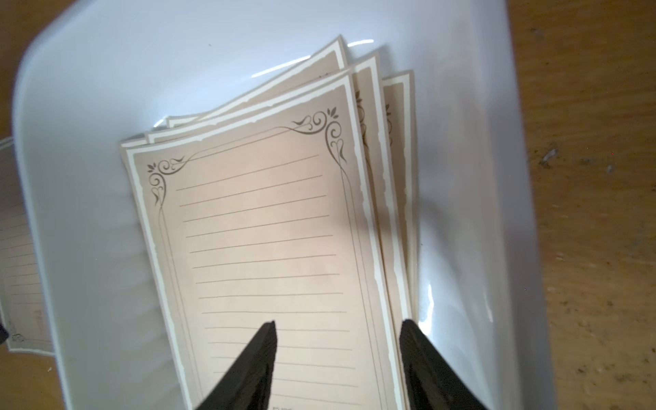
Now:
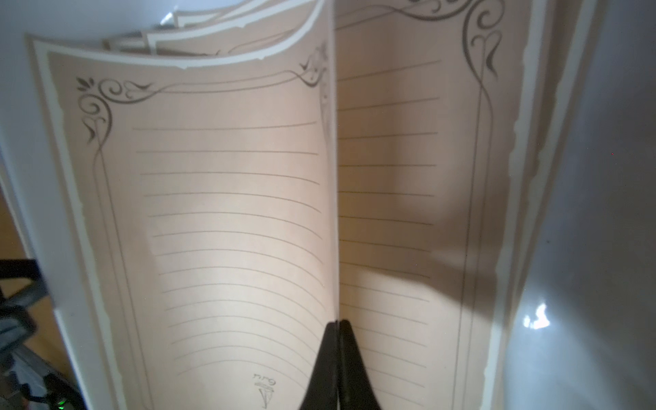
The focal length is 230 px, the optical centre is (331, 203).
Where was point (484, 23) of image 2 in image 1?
[334, 135]
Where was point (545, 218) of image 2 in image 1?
[391, 240]
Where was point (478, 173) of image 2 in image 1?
[351, 217]
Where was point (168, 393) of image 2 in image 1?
out of view
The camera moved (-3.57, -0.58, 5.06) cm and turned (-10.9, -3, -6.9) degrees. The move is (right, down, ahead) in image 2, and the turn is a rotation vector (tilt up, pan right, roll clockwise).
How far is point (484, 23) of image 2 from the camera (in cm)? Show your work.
In image 1: (334, 135)
Lens distortion: small, but non-square pixels can throw off triangulation
Depth ≈ 7.8 cm
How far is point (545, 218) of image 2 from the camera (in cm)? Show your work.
In image 1: (391, 240)
Lens distortion: small
With the camera's turn undone = (391, 240) rotated by (10.9, 3, 6.9) degrees = (401, 204)
Shift in x = 401 - 545 = -144 px
Pixels from centre = 401 - 331 = 70 px
Depth = (focal length · move right - pixels from centre · move ahead) / shift = (230 · (-3.57) - 70 · 5.06) / (-144) = (-821.1 - 354.2) / (-144) = -1175.3 / (-144) = 8.2 cm
